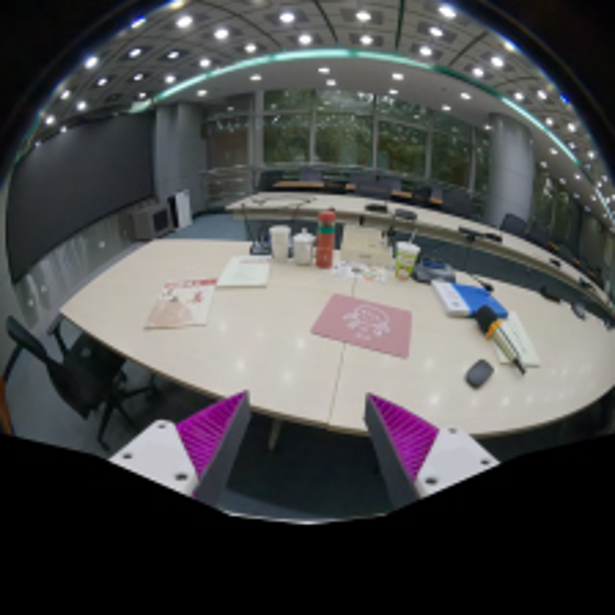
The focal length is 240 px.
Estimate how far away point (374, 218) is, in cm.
185.3
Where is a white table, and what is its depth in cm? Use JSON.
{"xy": [275, 344], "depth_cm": 58.6}
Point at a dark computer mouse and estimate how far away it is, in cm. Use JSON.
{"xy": [479, 374], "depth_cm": 46.2}
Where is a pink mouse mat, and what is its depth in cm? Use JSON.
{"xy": [361, 325], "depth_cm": 65.1}
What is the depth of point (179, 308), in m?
0.690
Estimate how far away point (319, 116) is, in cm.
403.3
